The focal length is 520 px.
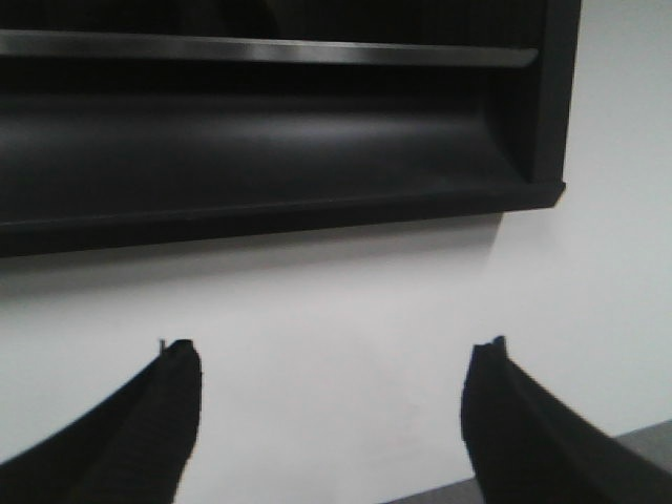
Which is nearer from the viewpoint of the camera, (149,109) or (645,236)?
(149,109)

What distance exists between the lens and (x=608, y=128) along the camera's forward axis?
551 millimetres

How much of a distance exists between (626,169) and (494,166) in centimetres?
20.7

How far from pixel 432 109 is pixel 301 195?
0.15 metres

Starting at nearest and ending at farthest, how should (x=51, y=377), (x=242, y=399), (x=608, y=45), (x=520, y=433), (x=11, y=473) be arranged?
(x=11, y=473) < (x=520, y=433) < (x=51, y=377) < (x=242, y=399) < (x=608, y=45)

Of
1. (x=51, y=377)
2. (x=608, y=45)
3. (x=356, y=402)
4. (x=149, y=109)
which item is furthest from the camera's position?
(x=608, y=45)

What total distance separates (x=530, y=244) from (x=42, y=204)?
0.45 m

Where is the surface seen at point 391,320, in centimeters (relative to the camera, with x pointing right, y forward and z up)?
(5.3, 50.0, -8.7)

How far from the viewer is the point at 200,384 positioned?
11.2 cm

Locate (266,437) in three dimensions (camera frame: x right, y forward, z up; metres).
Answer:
(-0.064, 0.473, -0.187)

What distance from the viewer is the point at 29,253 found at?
13.00 inches

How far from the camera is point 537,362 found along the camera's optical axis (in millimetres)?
573

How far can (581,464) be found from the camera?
0.231 feet

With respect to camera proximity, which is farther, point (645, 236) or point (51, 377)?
point (645, 236)

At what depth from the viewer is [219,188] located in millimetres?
373

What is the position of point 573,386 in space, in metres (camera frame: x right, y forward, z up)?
(0.270, 0.595, -0.177)

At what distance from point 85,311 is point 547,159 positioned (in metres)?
0.40

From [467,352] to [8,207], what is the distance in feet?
1.39

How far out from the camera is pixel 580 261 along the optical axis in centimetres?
57.1

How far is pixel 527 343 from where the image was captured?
56.4cm

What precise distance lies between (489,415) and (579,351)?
1.830ft

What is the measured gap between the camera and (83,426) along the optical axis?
0.254 feet

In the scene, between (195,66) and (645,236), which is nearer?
(195,66)
